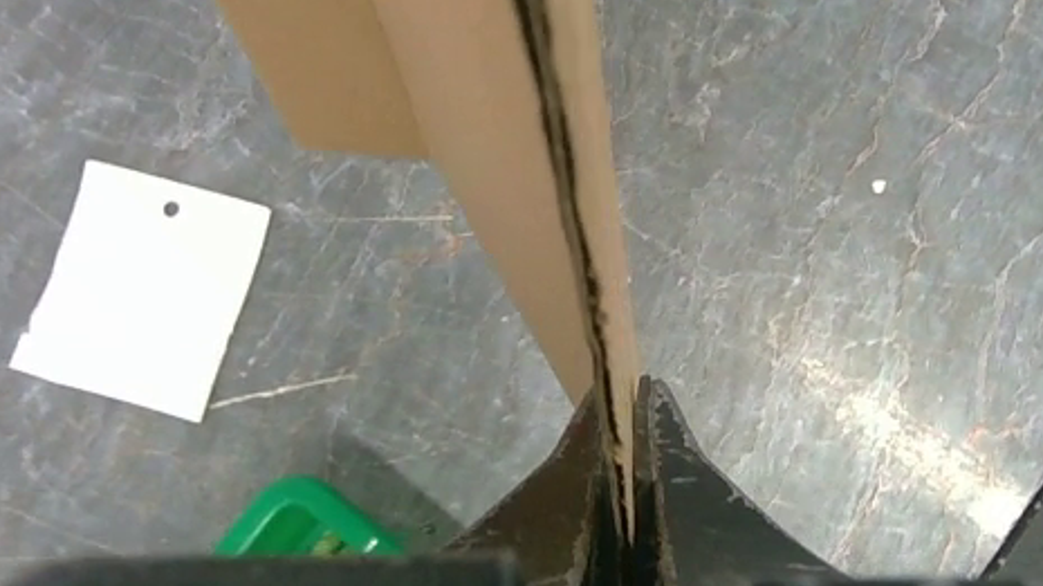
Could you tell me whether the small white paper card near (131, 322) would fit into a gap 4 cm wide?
No
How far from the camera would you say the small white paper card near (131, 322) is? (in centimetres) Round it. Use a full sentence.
From the viewpoint of this photo, the small white paper card near (131, 322) is 42 cm away.
